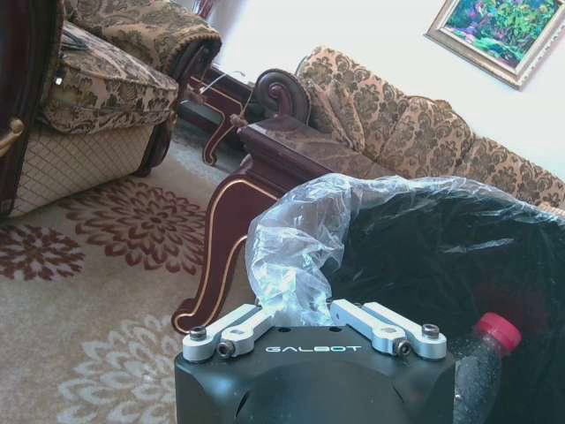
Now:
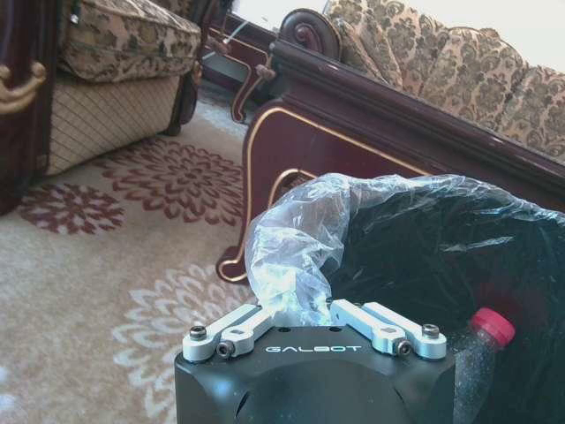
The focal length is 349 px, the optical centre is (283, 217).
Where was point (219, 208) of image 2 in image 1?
[181, 255]
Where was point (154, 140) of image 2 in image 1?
[123, 180]
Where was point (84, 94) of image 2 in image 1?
[58, 143]
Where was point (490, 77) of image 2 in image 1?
[443, 143]
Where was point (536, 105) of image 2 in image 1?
[481, 172]
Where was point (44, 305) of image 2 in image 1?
out of view
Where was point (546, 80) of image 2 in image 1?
[490, 151]
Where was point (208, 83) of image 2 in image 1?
[184, 122]
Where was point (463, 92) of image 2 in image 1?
[419, 154]
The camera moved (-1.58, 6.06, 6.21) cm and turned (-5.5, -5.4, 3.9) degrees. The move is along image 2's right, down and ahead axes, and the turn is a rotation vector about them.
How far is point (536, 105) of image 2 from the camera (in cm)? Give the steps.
Match in image 1: (481, 172)
Lens distortion: small
With the camera's turn undone = (481, 172) rotated by (5.5, 5.4, -3.9) degrees = (527, 118)
Shift in y = 118 − 105 = 13 px
Pixels from centre = 118 − 217 = -99 px
Depth = (focal length × move down − pixels from centre × move ahead) ÷ shift = (349 × 6.06 − (-99) × 6.21) ÷ 13 = (2114.94 − (-614.79)) ÷ 13 = 2729.73 ÷ 13 = 210.0 cm
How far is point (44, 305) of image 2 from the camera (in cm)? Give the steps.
Match in image 1: out of view, so can't triangulate
Estimated depth ≈ 57.5 cm
